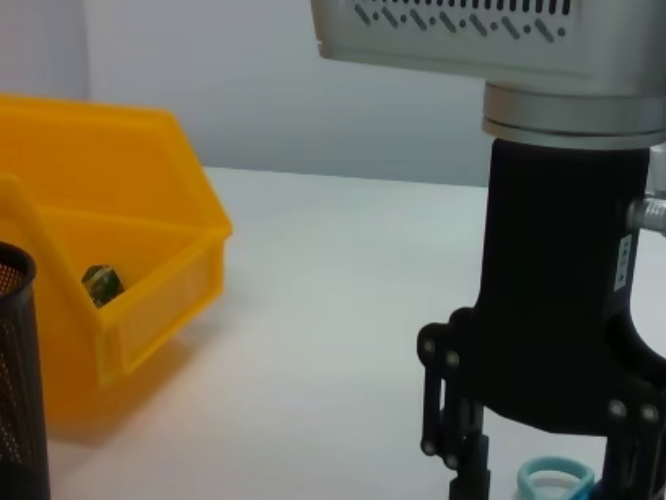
How far is the white table near column 290, row 414 located from the spot at pixel column 593, row 126? Give it in millimetres. Answer in a sentence.
A straight line from the white table near column 290, row 414 to the spot at pixel column 593, row 126 would be 242 mm long.

Is the gap between the camera and the spot at pixel column 525, row 381 smaller than 730 mm? Yes or no?
yes

Distance to the spot at pixel column 375, row 458 exceeds distance to the spot at pixel column 593, row 126 by how much? Give it in millimetres. Answer in a sentence.
From the viewpoint, the spot at pixel column 375, row 458 is farther than the spot at pixel column 593, row 126 by approximately 160 mm.

I'd like the distance from the camera to the white table near column 290, row 414. Give it in millimetres. Answer in a sentence.
From the viewpoint of this photo, the white table near column 290, row 414 is 464 mm away.

Calculate the distance from the spot at pixel column 259, row 481 to the spot at pixel column 116, row 344. Give it in millimetres. Answer in a sentence.
In the real scene, the spot at pixel column 259, row 481 and the spot at pixel column 116, row 344 are separated by 84 mm, point to point.

What's the straight distance from the spot at pixel column 375, row 458 over to the spot at pixel column 525, row 381? Give it in millimetres. Answer in a sentence.
The distance from the spot at pixel column 375, row 458 to the spot at pixel column 525, row 381 is 134 mm.

What distance is the spot at pixel column 660, row 173 from the camera at? Give it in millimetres. Answer in a sentence.
In this image, the depth of the spot at pixel column 660, row 173 is roughly 1946 mm.

Distance of the spot at pixel column 106, row 399 from the lens? Give it in millimetres. Answer in a sentence.
From the viewpoint of this photo, the spot at pixel column 106, row 399 is 472 mm away.

